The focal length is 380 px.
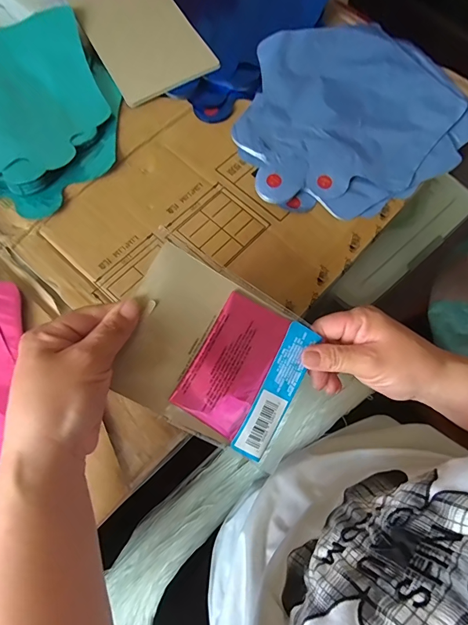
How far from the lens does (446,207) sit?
92.0cm

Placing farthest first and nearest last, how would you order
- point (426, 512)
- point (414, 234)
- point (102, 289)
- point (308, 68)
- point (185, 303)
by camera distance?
1. point (414, 234)
2. point (308, 68)
3. point (102, 289)
4. point (185, 303)
5. point (426, 512)

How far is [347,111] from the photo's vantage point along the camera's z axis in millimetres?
445

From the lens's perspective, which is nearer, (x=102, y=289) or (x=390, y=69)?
(x=102, y=289)

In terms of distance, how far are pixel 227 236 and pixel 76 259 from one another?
144 millimetres

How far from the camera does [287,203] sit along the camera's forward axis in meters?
0.397

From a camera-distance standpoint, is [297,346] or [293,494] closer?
[297,346]

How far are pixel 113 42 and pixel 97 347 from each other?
0.408 m

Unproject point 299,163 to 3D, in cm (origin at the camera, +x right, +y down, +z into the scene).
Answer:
(6.8, -15.1, 40.5)

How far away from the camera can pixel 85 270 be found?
1.176 ft

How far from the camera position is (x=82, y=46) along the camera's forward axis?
46.0cm

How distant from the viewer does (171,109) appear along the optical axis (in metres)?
0.440

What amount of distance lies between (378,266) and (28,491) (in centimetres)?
79.1

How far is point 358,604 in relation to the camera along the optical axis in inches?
7.35

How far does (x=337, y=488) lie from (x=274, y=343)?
0.617ft

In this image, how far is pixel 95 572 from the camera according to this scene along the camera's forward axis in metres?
0.222

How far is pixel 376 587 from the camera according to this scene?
0.191 m

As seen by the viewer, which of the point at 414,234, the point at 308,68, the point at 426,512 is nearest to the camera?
the point at 426,512

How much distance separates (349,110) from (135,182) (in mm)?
251

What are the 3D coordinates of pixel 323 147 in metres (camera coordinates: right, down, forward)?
(0.095, -0.171, 0.416)

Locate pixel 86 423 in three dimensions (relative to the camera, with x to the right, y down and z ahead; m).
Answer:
(-0.089, 0.068, 0.224)

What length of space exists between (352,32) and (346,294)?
1.459 ft
